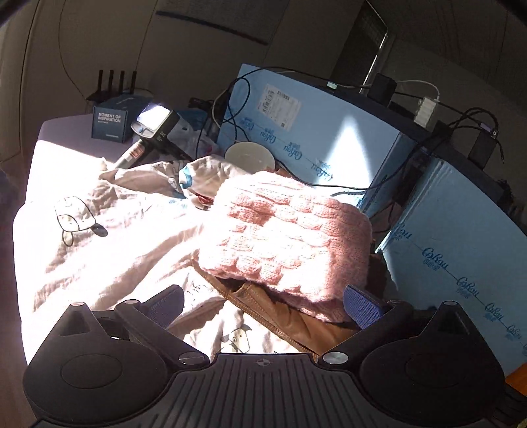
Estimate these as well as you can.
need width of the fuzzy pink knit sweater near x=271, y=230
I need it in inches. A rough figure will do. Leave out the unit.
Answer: 5
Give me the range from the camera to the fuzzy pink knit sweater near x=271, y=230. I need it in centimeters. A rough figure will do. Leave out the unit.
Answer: 31
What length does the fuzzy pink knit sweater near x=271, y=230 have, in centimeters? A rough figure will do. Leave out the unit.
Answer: 21
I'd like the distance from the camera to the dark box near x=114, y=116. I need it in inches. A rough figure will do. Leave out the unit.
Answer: 21
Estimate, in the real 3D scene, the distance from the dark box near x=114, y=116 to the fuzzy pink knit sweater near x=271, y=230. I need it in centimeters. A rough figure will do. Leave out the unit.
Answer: 55
